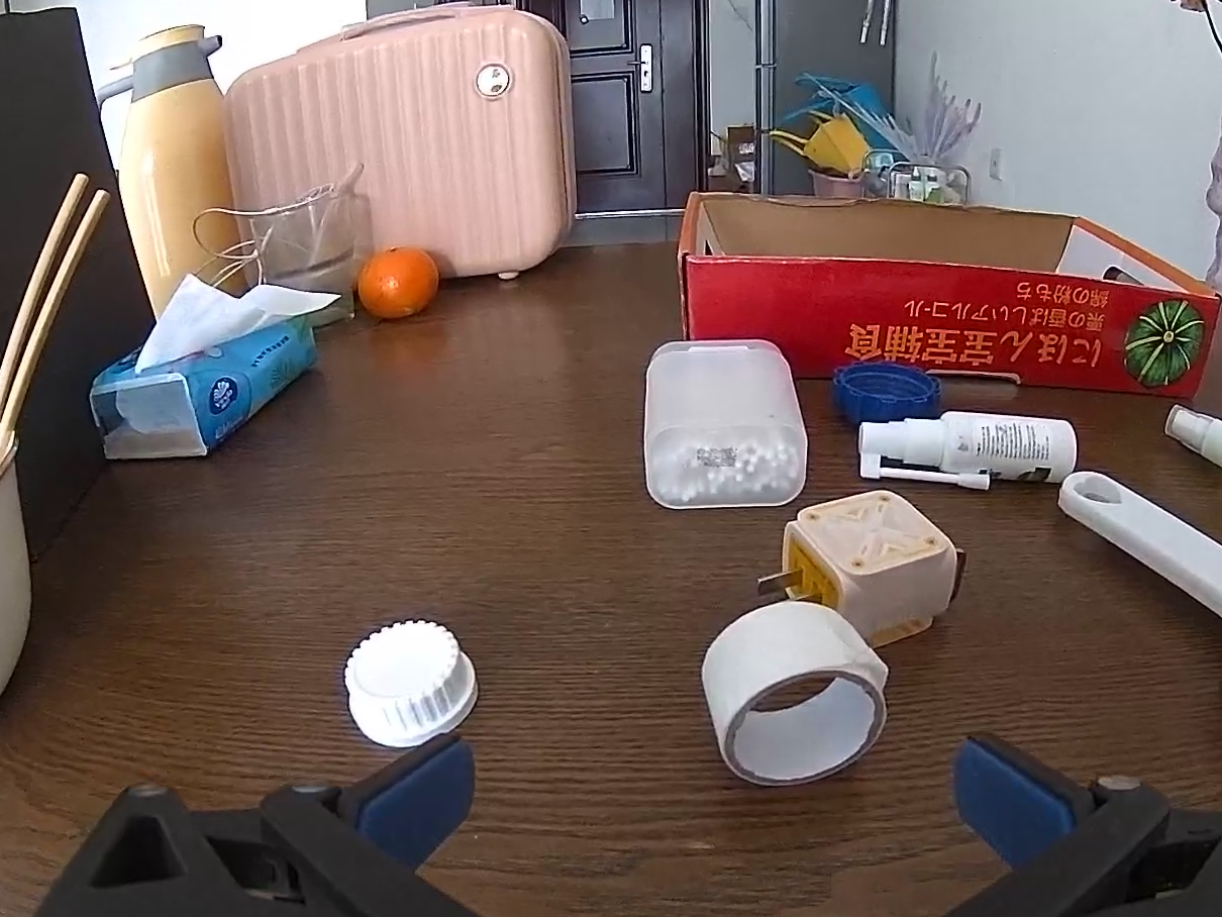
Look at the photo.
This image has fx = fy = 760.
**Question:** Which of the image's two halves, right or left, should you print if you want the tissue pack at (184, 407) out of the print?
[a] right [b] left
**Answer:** [a] right

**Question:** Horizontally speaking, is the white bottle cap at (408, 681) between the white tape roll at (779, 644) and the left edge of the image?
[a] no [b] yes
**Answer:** [b] yes

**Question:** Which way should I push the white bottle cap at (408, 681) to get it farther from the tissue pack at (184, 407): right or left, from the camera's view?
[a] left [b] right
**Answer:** [b] right

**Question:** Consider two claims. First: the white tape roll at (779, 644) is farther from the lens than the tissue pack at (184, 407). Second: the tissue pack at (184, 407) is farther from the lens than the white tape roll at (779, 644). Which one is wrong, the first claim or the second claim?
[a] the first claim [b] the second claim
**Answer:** [a] the first claim

